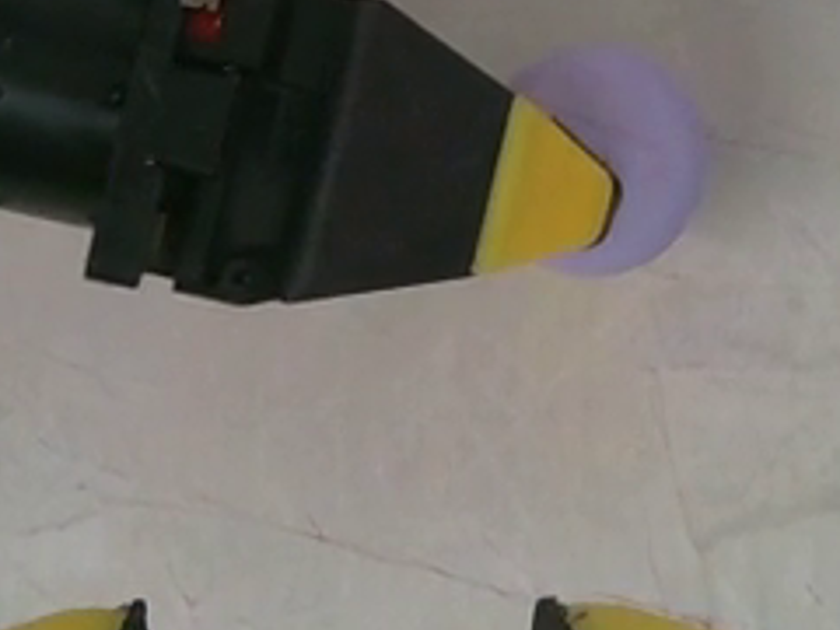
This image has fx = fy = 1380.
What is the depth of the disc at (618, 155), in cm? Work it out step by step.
Real size ≈ 4.9 cm
Edge pixels: (601, 48), (636, 262)
Size in pixels = √((636 - 601)² + (262 - 48)²) = 217 px
Distance from the camera = focal length × real size / size in pixels = 1380 × 4.9 / 217 = 31.2 cm
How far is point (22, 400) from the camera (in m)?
0.40
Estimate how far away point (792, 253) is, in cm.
32.0
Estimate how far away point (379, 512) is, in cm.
33.9
